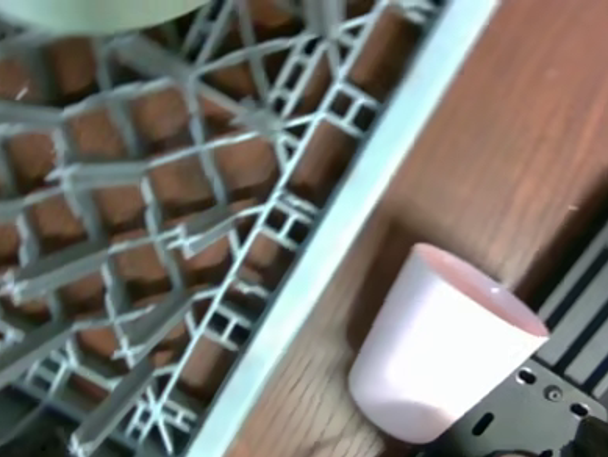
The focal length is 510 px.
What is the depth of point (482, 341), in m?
0.22
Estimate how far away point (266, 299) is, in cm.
28.2
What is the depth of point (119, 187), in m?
0.28
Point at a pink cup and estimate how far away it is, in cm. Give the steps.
Location: (455, 335)
Opposite edges: (378, 316), (491, 389)
Apparent size = sqrt((491 - 378)^2 + (389 - 316)^2) = 135 px
Physical size: about 6.2 cm
Depth = focal length * physical size / apparent size = 510 * 6.2 / 135 = 23.4 cm
